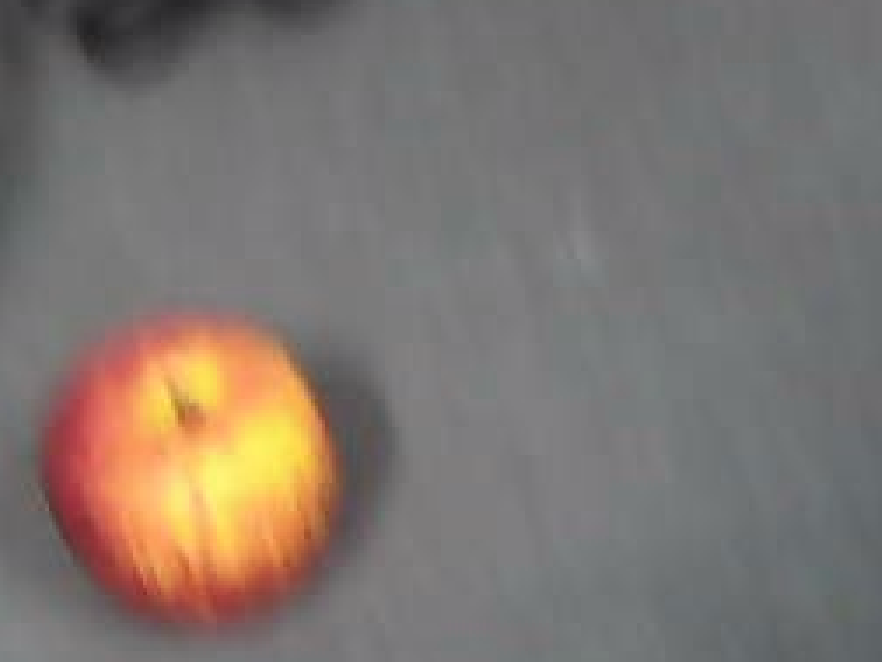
Query: Hey, how wide's the round red-yellow apple? A rough figure will do.
Result: 0.07 metres
Query: Camera-to-round red-yellow apple range? A rough figure will do.
Result: 0.37 metres
